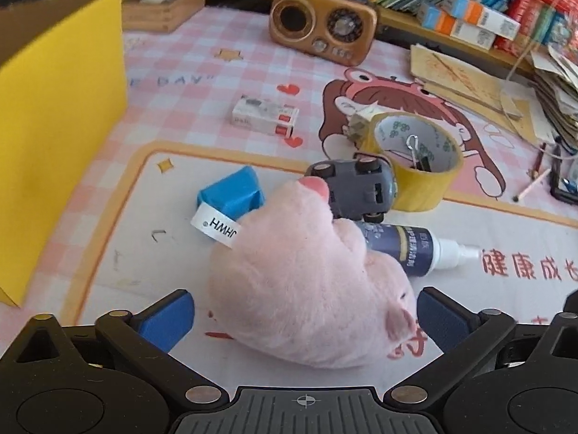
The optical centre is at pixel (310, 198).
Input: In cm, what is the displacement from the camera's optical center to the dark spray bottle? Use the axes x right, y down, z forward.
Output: (6.0, 2.7, 20.8)
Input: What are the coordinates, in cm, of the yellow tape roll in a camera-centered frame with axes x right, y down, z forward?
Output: (8.4, -1.4, 25.5)
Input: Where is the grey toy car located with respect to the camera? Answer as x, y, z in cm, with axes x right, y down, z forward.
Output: (2.9, -1.4, 21.9)
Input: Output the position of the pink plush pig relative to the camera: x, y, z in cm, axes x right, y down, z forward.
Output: (-0.4, 3.0, 13.5)
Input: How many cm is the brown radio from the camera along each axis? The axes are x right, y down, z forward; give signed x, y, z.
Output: (2.0, -22.7, 39.3)
